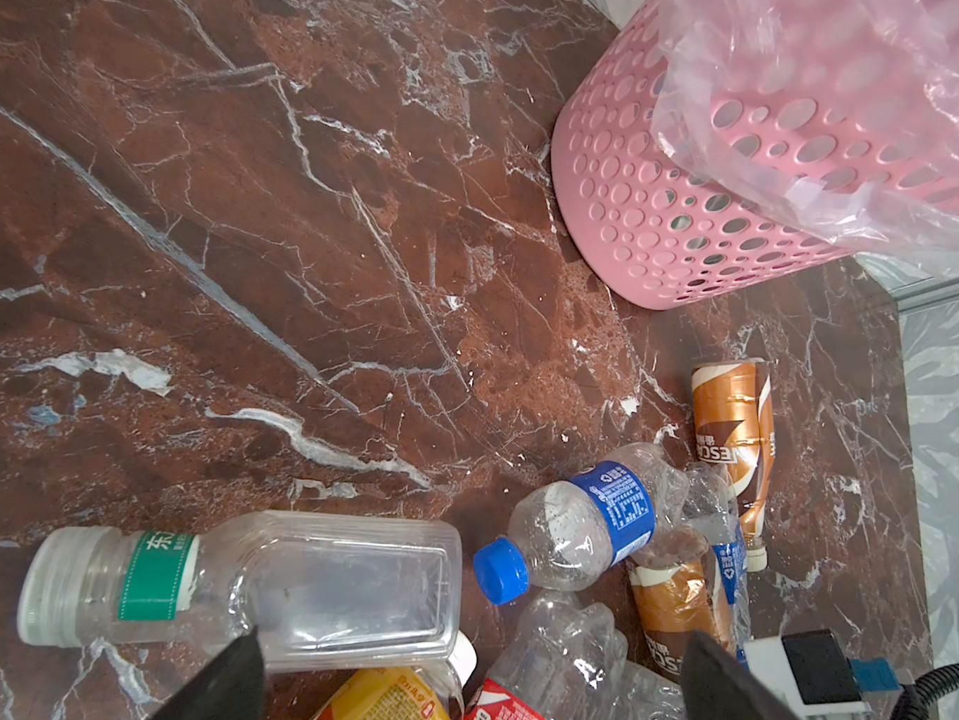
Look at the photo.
Along the line the hand is pointing, how far ahead of the fingertips does the dark blue label near (x=611, y=485) lie?
Answer: approx. 17.4 cm
In the left-right direction, how far is the dark blue label near (x=611, y=485) from the fingers?
Answer: 8.9 cm to the right
